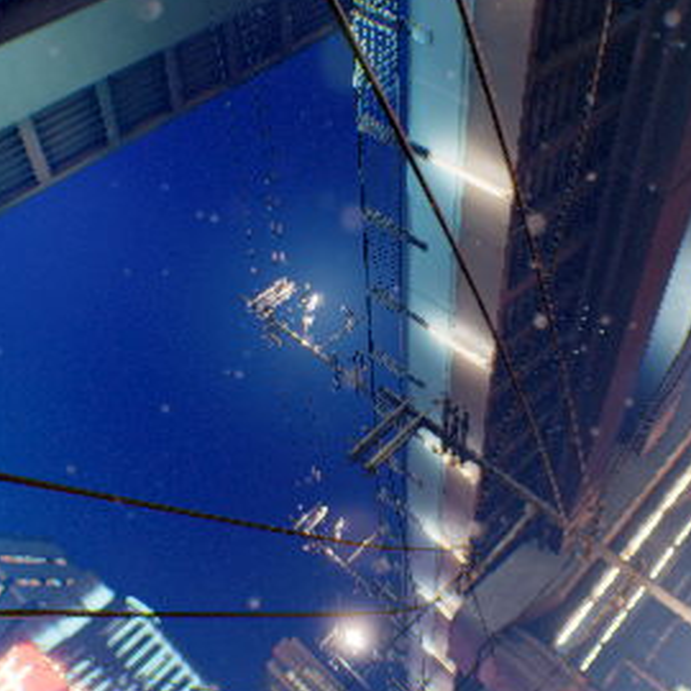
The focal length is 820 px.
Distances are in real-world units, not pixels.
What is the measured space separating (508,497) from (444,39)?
641 inches

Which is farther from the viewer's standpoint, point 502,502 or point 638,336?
point 502,502

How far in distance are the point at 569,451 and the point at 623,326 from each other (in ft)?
20.4

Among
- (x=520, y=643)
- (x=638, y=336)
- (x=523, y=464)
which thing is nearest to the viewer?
(x=638, y=336)

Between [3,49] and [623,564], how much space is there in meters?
18.9

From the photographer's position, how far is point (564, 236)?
18.6 meters

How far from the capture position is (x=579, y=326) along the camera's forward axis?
2079 centimetres

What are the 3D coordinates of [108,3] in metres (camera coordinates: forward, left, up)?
(22.26, 6.50, 9.49)

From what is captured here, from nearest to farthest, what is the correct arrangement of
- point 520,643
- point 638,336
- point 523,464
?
point 638,336, point 523,464, point 520,643

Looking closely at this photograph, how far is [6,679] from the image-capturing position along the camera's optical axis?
5066cm

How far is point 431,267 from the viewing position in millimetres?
18228

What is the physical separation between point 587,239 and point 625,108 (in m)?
3.58

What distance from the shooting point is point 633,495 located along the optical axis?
30766mm

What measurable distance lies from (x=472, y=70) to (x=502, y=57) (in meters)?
0.77

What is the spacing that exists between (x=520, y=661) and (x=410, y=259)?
16023 millimetres

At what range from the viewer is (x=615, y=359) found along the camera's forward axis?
21.1 m

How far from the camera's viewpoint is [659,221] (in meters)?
17.6

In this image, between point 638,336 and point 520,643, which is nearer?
point 638,336

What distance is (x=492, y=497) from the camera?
25.7 meters

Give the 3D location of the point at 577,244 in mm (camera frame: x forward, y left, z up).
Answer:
(18400, -5277, 2342)

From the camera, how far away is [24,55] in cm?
2132

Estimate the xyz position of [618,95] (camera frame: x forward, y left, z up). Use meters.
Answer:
(16.02, -5.45, 5.01)
